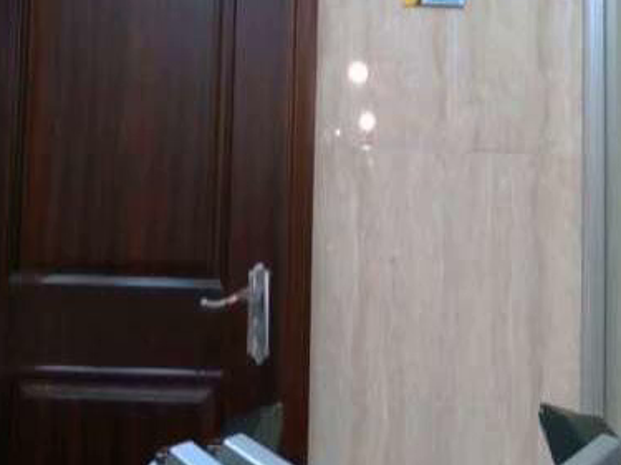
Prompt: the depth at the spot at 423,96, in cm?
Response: Estimated at 100.4 centimetres.

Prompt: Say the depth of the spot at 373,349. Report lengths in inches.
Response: Approximately 39.0 inches.

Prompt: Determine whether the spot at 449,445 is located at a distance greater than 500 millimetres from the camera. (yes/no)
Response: Yes

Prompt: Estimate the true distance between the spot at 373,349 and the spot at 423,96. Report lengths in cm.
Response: Somewhere around 37.0 centimetres.

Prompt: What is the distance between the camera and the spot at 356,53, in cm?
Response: About 102.4 centimetres from the camera.

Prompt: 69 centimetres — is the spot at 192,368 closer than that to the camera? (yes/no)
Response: No

